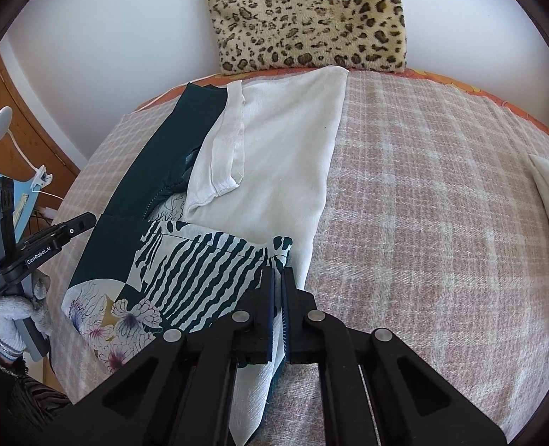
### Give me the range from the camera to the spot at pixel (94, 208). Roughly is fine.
27 centimeters

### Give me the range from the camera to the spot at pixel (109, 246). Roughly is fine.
18 centimeters

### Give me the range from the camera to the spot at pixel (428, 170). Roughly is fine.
15 centimeters

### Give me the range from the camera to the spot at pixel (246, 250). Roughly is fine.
14 centimeters

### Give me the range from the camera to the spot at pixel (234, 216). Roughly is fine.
17 centimeters

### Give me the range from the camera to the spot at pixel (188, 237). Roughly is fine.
16 centimeters

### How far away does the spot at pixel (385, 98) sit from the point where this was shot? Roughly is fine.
21 centimeters

